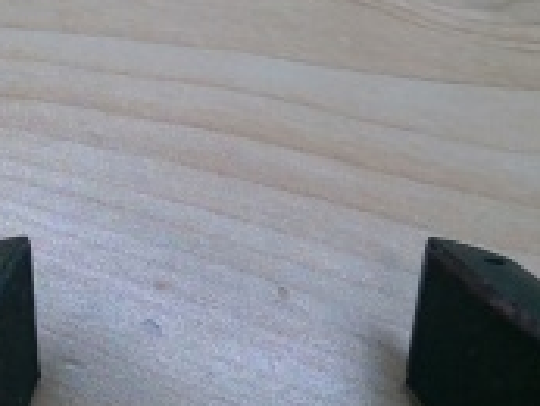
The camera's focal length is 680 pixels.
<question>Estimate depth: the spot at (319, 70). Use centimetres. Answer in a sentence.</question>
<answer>From the lens, the spot at (319, 70) is about 14.9 centimetres away.</answer>
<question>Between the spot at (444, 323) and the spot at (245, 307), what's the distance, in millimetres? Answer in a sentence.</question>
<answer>The distance from the spot at (444, 323) to the spot at (245, 307) is 37 millimetres.</answer>
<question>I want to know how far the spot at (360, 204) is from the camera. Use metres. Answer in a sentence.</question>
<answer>Measured from the camera, the spot at (360, 204) is 0.132 metres away.</answer>
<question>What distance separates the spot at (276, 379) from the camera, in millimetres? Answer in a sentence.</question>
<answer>Looking through the camera, the spot at (276, 379) is about 111 millimetres away.</answer>
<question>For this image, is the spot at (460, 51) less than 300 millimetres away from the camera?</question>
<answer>Yes.</answer>
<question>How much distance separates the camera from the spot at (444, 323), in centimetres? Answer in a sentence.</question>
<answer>From the viewpoint of this photo, the spot at (444, 323) is 9.2 centimetres away.</answer>
